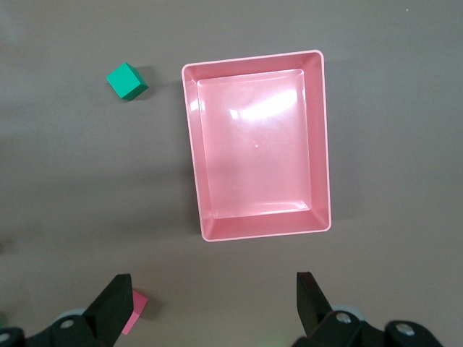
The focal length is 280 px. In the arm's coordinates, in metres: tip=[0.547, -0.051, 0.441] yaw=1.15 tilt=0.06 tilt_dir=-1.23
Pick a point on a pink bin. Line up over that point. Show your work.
Pink bin: at (322, 144)
Where the gripper would land: (235, 169)
Offset right in the image ≈ 0.160 m
Offset up in the image ≈ 0.055 m
Image right, in the arm's axes = (cos(yaw), sin(yaw)) = (cos(1.15), sin(1.15)) = (0.408, 0.913)
Image up, in the arm's axes = (-sin(yaw), cos(yaw)) = (-0.913, 0.408)
Move = offset right × image right + offset up × image up = 0.160 × (0.408, 0.913) + 0.055 × (-0.913, 0.408) = (0.015, 0.169) m
New position = tip + move = (0.547, -0.051) + (0.015, 0.169) = (0.562, 0.118) m
Distance to move = √(0.015² + 0.169²) = 0.170 m
Already lined up (within 0.02 m)? 0.170 ≥ 0.02, so no
